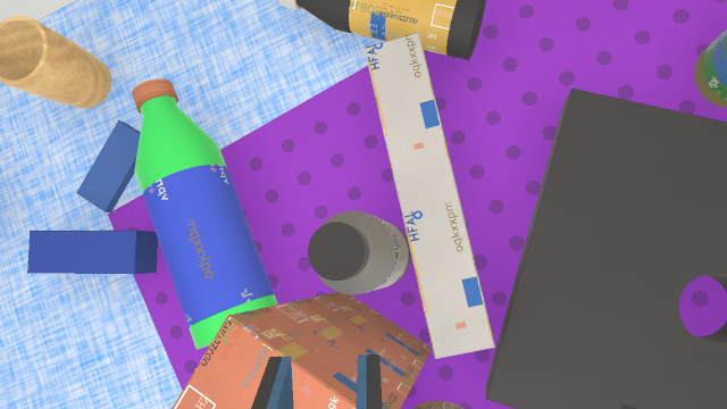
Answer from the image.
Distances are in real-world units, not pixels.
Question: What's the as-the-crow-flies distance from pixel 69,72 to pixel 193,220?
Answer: roughly 15.1 cm

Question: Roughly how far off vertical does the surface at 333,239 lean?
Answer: roughly 90 degrees

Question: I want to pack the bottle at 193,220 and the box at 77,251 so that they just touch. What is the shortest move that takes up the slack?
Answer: roughly 1.7 cm

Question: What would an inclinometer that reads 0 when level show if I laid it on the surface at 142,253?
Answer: roughly 90 degrees

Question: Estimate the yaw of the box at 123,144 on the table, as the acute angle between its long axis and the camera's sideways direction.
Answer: roughly 59 degrees

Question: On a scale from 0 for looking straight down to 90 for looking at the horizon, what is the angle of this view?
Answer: roughly 12 degrees

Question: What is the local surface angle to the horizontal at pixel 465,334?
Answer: roughly 0 degrees

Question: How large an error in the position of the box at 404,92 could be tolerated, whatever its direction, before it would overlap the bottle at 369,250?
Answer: roughly 0.6 cm

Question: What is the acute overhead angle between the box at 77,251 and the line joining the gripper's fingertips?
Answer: roughly 1 degree

